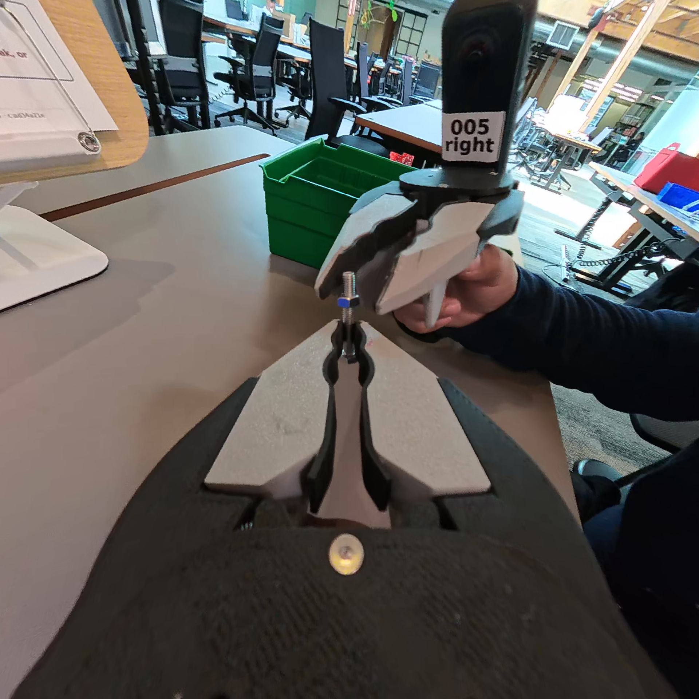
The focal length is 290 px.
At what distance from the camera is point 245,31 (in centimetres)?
281.2

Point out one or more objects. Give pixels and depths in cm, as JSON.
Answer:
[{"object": "bolt", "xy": [348, 303], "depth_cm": 13.0}, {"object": "bench", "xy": [151, 303], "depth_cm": 27.7}]

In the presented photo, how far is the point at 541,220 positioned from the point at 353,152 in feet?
14.063

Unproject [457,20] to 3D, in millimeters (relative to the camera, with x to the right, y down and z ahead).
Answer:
(55, -168, 150)

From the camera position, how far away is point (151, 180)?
0.447m

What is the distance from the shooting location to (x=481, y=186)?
0.570 feet

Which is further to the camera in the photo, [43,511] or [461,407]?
[43,511]

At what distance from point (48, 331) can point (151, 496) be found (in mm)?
263

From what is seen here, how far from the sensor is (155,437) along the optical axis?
0.196m

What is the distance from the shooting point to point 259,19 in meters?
4.794

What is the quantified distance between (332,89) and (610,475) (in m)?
2.584

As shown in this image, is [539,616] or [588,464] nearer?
[539,616]

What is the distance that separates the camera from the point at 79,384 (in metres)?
0.208

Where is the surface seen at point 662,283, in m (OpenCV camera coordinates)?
(2.057, -0.432, 1.926)

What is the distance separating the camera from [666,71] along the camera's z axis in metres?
4.922

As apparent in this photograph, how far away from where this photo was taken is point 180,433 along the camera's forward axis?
201 millimetres

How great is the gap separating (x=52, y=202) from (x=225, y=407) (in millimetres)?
457

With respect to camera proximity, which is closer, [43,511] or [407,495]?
[407,495]
